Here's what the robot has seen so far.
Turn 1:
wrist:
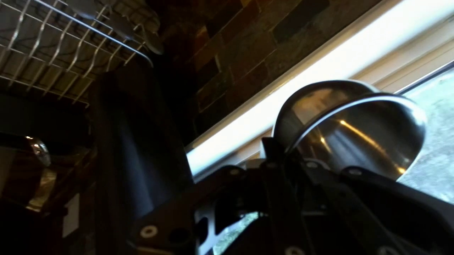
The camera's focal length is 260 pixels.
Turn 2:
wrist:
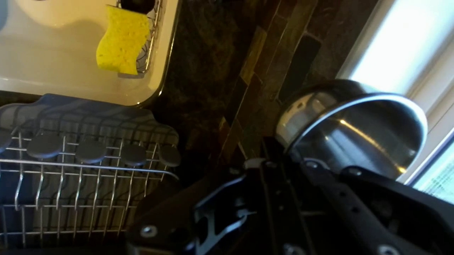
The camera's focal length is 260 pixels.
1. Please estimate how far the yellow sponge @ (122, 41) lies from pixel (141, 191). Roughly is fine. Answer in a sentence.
The distance from the yellow sponge @ (122, 41) to pixel (141, 191) is 0.31 m.
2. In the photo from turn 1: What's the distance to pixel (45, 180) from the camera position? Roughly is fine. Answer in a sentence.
Measured from the camera, pixel (45, 180) is 0.91 m away.
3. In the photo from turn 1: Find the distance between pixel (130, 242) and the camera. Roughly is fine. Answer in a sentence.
Pixel (130, 242) sits 0.08 m from the camera.
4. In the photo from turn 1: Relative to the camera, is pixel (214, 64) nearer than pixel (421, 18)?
no
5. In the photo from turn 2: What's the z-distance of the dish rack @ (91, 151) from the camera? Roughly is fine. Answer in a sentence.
Measured from the camera, the dish rack @ (91, 151) is 0.39 m away.
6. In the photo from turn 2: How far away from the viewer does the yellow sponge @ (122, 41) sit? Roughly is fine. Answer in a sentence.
Measured from the camera, the yellow sponge @ (122, 41) is 0.48 m away.
